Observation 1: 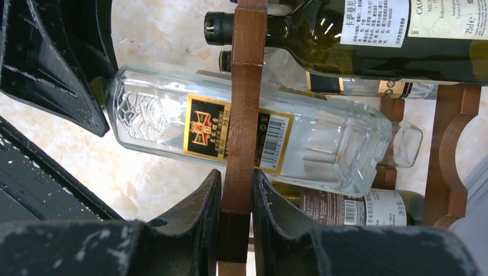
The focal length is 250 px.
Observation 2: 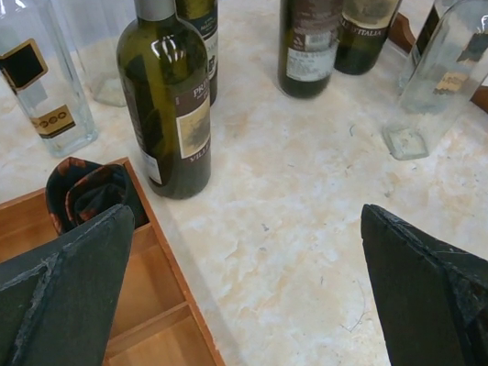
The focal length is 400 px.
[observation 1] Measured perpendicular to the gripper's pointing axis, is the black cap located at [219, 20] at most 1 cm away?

No

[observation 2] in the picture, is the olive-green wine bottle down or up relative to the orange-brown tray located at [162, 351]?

Up

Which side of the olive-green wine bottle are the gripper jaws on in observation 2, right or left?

Right

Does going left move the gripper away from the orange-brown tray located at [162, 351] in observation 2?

No

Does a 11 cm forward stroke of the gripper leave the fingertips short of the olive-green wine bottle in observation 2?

Yes

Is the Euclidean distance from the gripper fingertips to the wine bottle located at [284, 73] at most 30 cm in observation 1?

Yes

